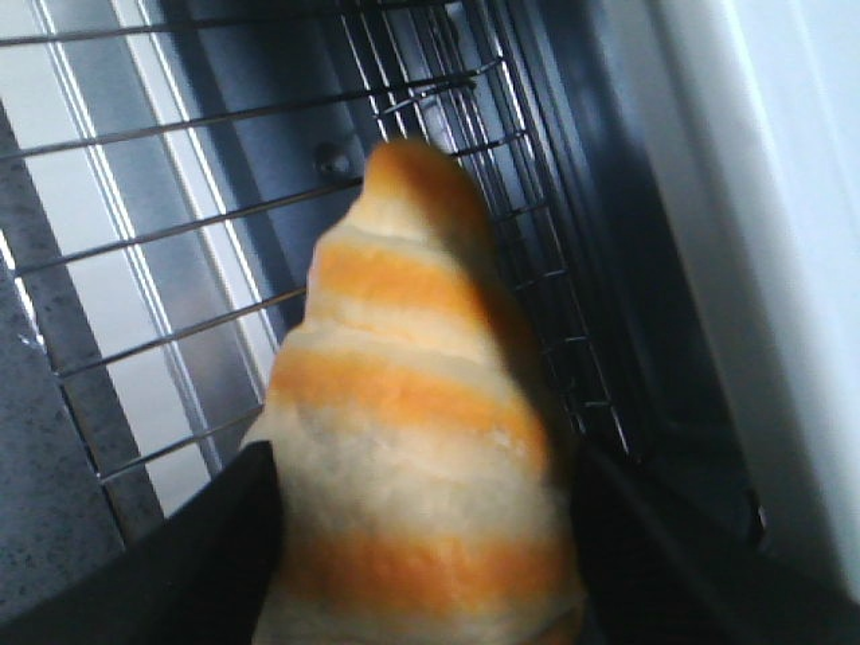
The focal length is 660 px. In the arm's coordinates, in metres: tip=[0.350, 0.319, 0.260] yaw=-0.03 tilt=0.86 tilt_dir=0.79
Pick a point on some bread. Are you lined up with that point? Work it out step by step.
Bread: at (405, 403)
Where the gripper would land if lowered straight down: (439, 487)
Gap right in the image ≈ -0.015 m
Gap up in the image ≈ 0.014 m
Image right, in the arm's axes = (cos(yaw), sin(yaw)) = (cos(-0.03), sin(-0.03)) = (1.000, -0.030)
Image up, in the arm's axes = (-sin(yaw), cos(yaw)) = (0.030, 1.000)
Move = gap right * image right + gap up * image up = -0.015 * (1.000, -0.030) + 0.014 * (0.030, 1.000) = (-0.015, 0.014) m
New position = tip + move = (0.350, 0.319) + (-0.015, 0.014) = (0.335, 0.333) m
Length of the move = sqrt((-0.015)^2 + 0.014^2) = 0.021 m
Lined up (within 0.02 m)? 0.021 >= 0.02, so no
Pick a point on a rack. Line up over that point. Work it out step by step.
Rack: at (176, 229)
Where the gripper would land if lowered straight down: (439, 487)
Gap right in the image ≈ -0.018 m
Gap up in the image ≈ 0.075 m
Image right, in the arm's axes = (cos(yaw), sin(yaw)) = (cos(-0.03), sin(-0.03)) = (1.000, -0.030)
Image up, in the arm's axes = (-sin(yaw), cos(yaw)) = (0.030, 1.000)
Move = gap right * image right + gap up * image up = -0.018 * (1.000, -0.030) + 0.075 * (0.030, 1.000) = (-0.016, 0.076) m
New position = tip + move = (0.350, 0.319) + (-0.016, 0.076) = (0.334, 0.395) m
Length of the move = sqrt((-0.016)^2 + 0.076^2) = 0.078 m
Already lined up (within 0.02 m)? 0.078 >= 0.02, so no
